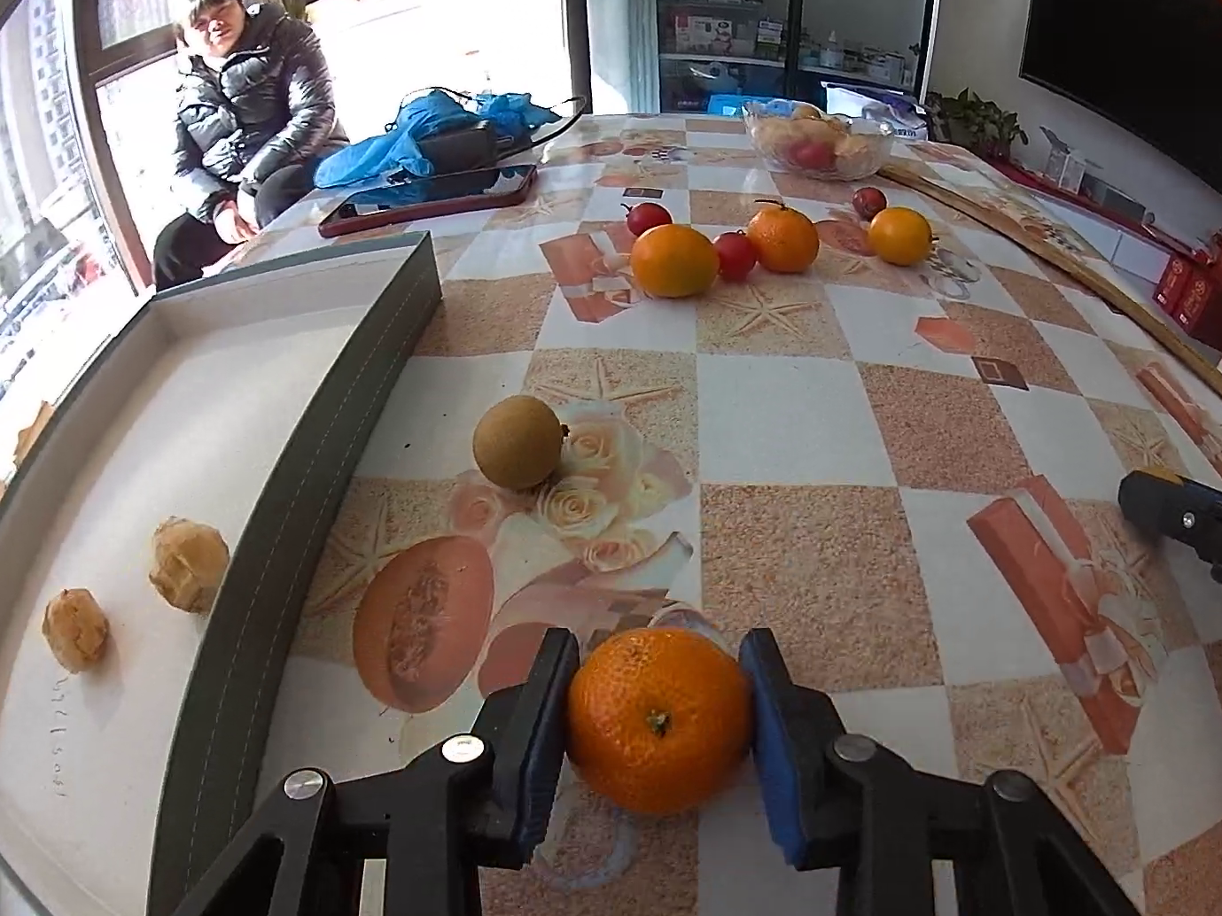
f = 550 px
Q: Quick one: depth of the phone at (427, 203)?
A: The distance from the camera to the phone at (427, 203) is 0.307 m.
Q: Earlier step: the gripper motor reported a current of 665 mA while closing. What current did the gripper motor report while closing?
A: It reported 665 mA.
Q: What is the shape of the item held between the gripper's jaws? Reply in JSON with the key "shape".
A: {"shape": "round"}
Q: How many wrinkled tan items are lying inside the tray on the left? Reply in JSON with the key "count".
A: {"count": 2}
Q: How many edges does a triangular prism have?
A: A triangular prism has nine edges.
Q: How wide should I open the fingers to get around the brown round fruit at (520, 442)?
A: A grasp on the brown round fruit at (520, 442) requires a jaw opening of about 0.027 m.
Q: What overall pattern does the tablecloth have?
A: The tablecloth has a checked pattern of white and sandy brown squares.
